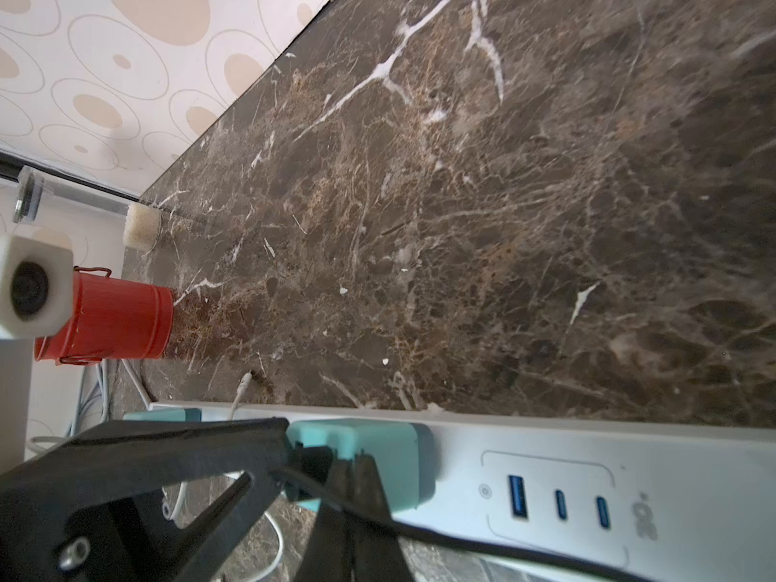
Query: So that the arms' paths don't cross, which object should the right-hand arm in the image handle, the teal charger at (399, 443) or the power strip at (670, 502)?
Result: the power strip
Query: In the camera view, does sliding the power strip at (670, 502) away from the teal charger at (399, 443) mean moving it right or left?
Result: right
